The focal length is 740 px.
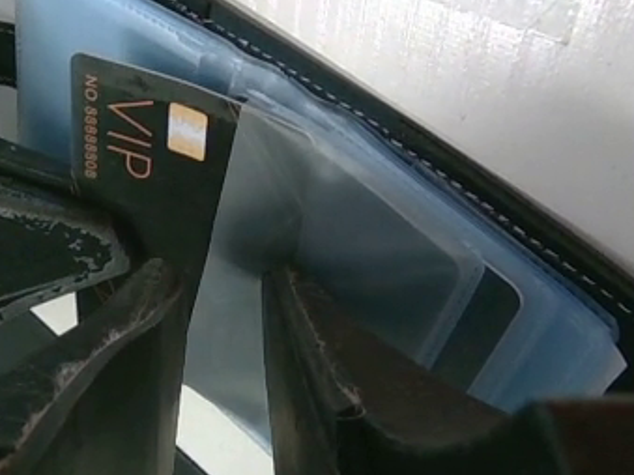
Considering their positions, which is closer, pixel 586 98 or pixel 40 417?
pixel 40 417

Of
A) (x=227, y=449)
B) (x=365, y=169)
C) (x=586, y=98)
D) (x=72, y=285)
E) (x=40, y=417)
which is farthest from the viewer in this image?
(x=227, y=449)

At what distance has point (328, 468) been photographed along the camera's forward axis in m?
0.068

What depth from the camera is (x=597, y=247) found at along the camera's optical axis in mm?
112

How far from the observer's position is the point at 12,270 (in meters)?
0.161

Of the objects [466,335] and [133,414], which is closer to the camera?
[133,414]

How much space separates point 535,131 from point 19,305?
120 mm

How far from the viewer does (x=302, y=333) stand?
10.1 cm

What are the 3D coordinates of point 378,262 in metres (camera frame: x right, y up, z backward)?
(0.011, -0.004, -0.133)

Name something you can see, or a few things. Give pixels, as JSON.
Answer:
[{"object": "clear pocket leaf", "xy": [253, 210]}]

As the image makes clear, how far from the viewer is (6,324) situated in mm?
294

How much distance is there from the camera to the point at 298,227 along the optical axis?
0.465 ft

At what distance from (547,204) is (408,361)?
3.7 cm

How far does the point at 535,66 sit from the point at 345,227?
0.045 metres

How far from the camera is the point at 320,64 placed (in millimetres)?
129

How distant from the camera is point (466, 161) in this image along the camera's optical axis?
11.8cm

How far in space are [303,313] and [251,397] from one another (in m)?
0.076

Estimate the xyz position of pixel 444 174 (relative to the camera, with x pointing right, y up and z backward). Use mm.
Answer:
(20, 10, -120)
